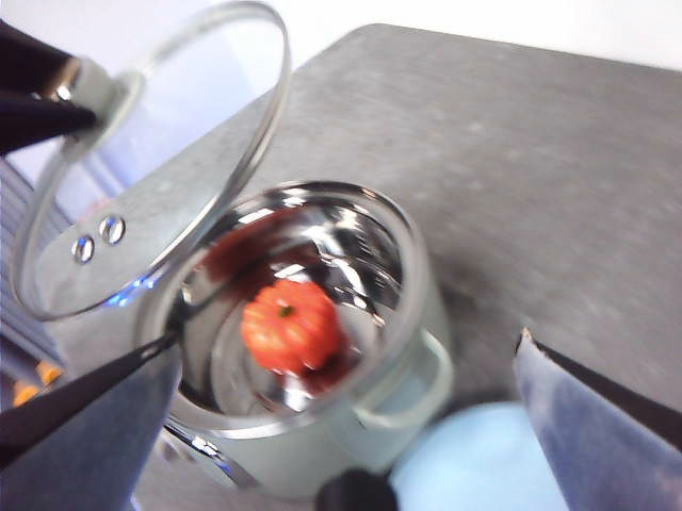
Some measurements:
Where would you grab the blue plate @ (480, 460), its left or right side, to pull it in toward the middle of the image? left
If the pumpkin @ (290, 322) were removed, would the number of items to the right of the gripper, from the camera's view, go down? no
